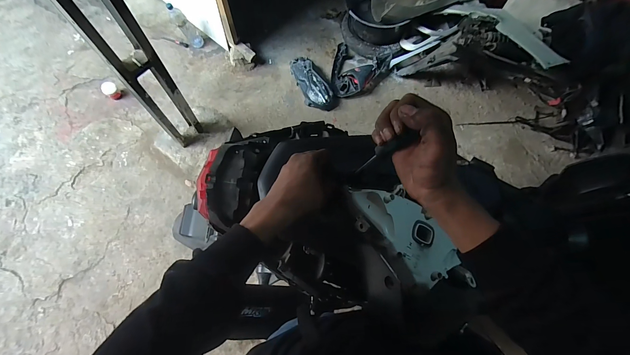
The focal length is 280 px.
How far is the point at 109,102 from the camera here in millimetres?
1640

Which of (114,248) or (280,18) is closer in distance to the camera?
(114,248)

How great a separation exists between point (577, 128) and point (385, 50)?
107.6 cm

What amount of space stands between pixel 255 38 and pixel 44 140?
1337 mm

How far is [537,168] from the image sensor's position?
4.960ft

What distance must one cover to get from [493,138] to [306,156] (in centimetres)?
158.7

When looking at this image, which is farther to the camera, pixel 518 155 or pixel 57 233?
pixel 518 155

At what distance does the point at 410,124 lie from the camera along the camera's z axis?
0.272 metres

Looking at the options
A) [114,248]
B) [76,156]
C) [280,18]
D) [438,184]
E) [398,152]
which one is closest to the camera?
[438,184]

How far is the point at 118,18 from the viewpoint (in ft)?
2.805

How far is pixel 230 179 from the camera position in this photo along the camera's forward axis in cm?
48.0

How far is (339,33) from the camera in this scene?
5.892 feet

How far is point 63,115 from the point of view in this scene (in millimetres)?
1580

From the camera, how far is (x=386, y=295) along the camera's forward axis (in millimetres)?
382

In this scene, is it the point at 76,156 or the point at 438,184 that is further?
the point at 76,156

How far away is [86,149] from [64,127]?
22.0cm

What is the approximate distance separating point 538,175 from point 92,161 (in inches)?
94.55

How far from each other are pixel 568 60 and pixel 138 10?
94.79 inches

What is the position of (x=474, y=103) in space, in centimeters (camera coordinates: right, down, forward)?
(95.4, -44.4, 165.6)

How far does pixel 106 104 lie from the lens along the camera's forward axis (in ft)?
5.363

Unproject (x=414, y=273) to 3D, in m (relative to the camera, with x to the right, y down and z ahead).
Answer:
(0.145, 0.140, 0.403)

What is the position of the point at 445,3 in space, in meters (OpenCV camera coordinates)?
(0.672, -0.896, 1.424)

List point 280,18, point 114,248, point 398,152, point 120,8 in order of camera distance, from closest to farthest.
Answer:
point 398,152 < point 120,8 < point 114,248 < point 280,18
